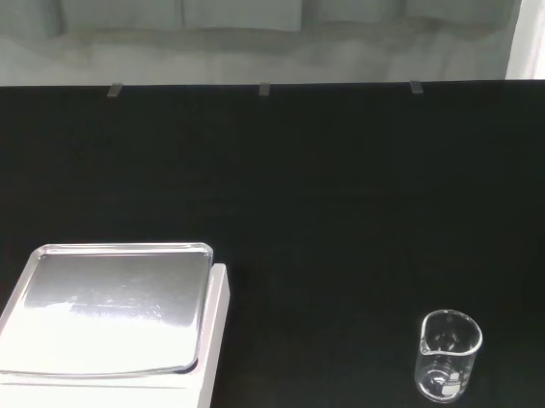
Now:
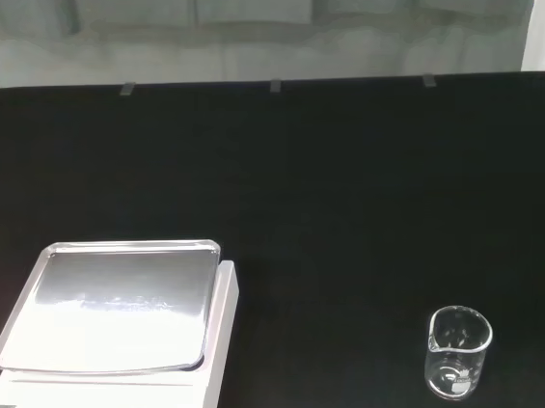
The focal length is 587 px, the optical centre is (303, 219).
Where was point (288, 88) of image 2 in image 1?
[277, 92]
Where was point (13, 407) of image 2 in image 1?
out of view
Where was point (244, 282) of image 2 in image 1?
[236, 284]
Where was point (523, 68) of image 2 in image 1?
[507, 76]
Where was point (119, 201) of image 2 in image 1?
[107, 203]
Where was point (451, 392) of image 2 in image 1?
[441, 394]
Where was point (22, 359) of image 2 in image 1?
[13, 361]
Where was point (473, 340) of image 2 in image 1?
[462, 343]
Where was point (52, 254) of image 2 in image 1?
[42, 255]
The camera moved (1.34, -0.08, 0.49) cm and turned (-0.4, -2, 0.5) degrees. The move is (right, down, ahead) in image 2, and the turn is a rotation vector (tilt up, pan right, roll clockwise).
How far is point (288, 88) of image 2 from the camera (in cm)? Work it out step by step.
Match in image 1: (277, 92)
Lens distortion: small
Corrected for the turn = (277, 92) rotated by (0.4, 2, -0.5) degrees = (296, 88)
Shift in x = 296 - 288 = 8 px, too small to triangulate
Estimated depth ≈ 103.1 cm
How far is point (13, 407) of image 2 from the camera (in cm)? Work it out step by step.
Match in image 1: out of view, so can't triangulate
Estimated depth ≈ 52.5 cm
